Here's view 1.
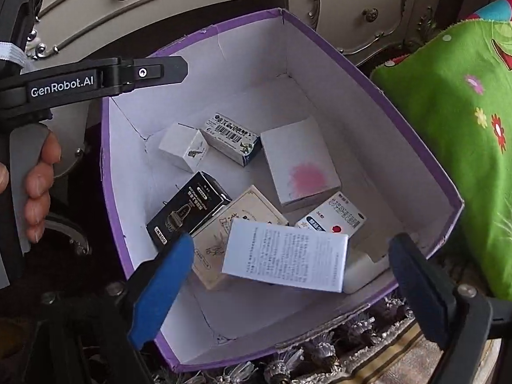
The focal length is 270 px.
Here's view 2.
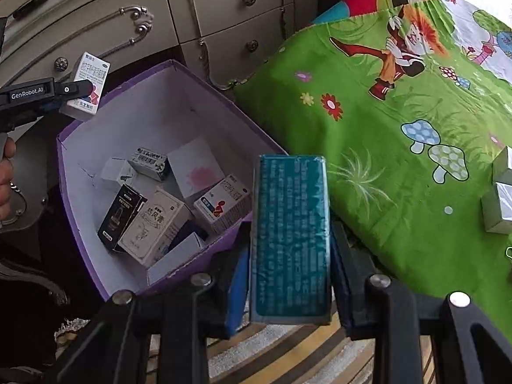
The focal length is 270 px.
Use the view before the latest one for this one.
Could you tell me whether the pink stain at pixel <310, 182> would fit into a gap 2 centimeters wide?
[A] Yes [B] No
B
